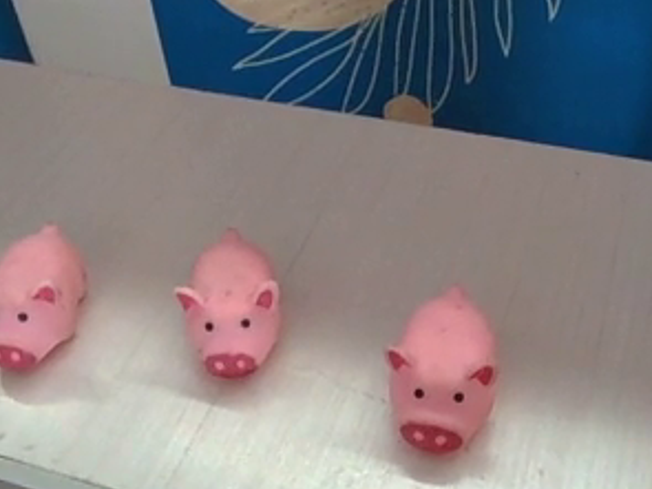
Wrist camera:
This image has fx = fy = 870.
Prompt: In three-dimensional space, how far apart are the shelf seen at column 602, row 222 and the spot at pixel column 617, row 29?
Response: 9.0 in

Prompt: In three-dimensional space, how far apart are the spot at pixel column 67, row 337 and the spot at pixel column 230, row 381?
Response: 2.3 in

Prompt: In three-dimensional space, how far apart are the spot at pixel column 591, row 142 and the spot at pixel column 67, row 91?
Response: 13.0 in

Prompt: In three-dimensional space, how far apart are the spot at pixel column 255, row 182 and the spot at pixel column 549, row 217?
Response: 4.7 in

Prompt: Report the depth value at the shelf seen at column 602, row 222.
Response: 12.7 in

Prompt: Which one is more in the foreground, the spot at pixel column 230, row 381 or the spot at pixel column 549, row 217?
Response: the spot at pixel column 230, row 381

